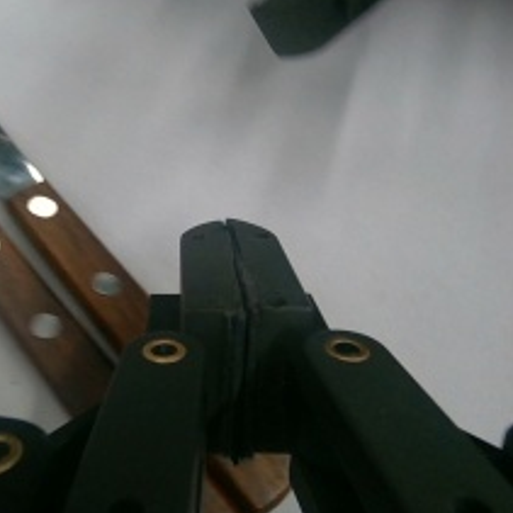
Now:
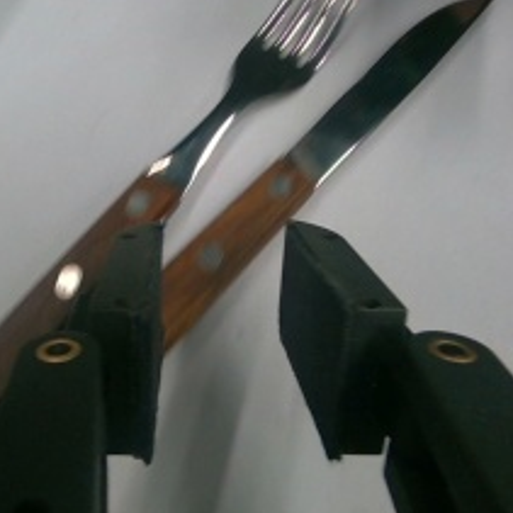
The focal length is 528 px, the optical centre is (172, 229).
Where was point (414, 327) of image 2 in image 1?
hidden
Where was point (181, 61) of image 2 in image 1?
[21, 92]
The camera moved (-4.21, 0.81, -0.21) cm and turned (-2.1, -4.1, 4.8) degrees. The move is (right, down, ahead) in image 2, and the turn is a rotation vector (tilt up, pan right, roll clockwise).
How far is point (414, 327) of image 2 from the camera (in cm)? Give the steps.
In image 1: hidden, so can't triangulate
Estimated depth ≈ 13.1 cm
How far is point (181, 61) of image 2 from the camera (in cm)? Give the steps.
In image 1: (21, 92)
Lens distortion: small
Without the rotation = (21, 92) rotated by (2.1, 4.1, -4.8) degrees = (48, 85)
Shift in x = 48 - 181 = -133 px
Pixels from centre = 48 - 172 = -124 px
Depth = (focal length * move right - pixels from centre * move ahead) / shift = (528 * (-4.21) - (-124) * (-0.21)) / (-133) = (-2222.88 - 26.04) / (-133) = -2248.92 / (-133) = 16.9 cm
